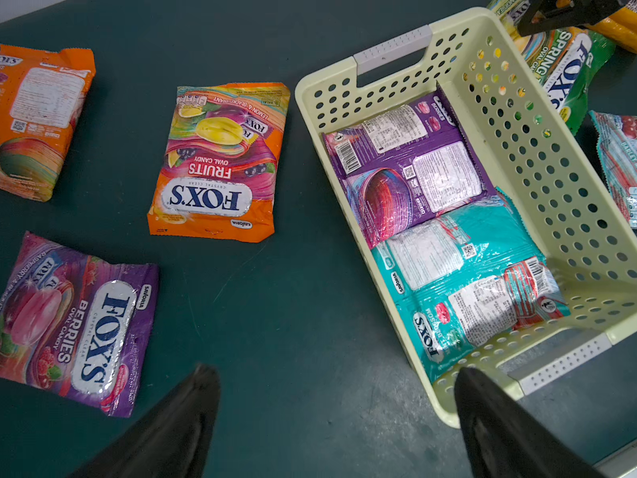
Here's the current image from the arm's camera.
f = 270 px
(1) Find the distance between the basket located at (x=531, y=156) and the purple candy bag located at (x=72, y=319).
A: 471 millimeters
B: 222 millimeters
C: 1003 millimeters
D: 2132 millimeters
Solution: A
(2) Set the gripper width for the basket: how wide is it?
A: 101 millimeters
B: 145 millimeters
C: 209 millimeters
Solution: C
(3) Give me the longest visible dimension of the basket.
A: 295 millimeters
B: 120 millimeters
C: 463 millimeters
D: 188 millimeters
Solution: A
